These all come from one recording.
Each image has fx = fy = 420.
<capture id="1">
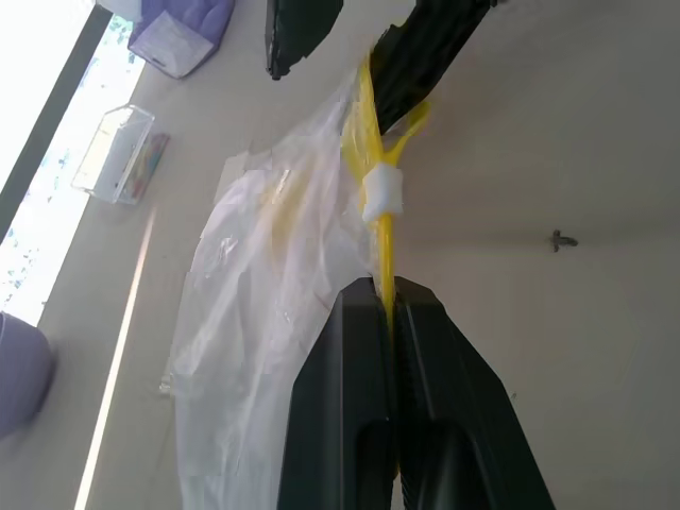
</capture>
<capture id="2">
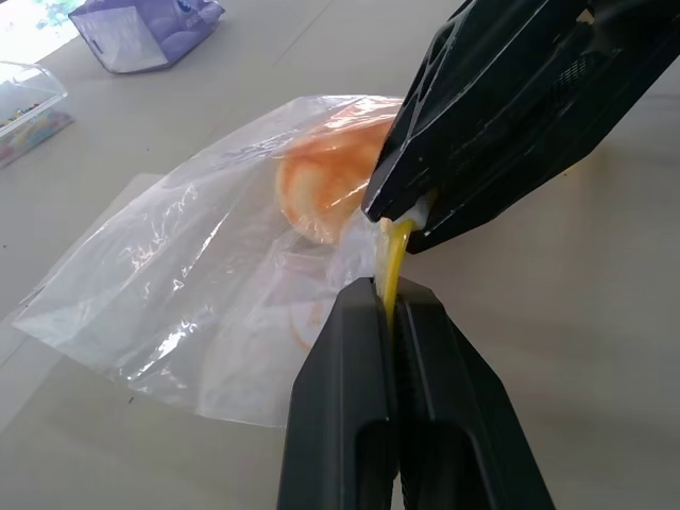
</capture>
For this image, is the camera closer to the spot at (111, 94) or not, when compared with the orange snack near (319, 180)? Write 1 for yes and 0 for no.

0

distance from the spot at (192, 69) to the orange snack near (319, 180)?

28.9 centimeters

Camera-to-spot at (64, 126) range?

37.8 centimeters

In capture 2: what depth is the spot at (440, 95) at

7.5 centimeters

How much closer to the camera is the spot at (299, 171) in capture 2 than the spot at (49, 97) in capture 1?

53.6 centimeters

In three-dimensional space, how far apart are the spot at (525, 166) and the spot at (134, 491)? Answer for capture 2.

14.4 centimeters

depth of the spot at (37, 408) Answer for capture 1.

40.6 centimeters

